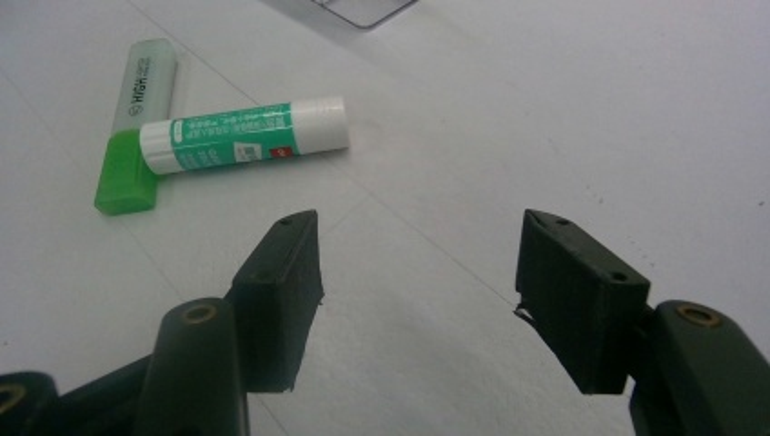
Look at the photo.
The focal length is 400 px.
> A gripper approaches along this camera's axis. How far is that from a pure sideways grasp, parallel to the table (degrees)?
59 degrees
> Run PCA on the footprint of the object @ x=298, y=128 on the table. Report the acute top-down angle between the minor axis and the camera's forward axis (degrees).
10 degrees
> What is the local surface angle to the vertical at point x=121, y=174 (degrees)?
85 degrees
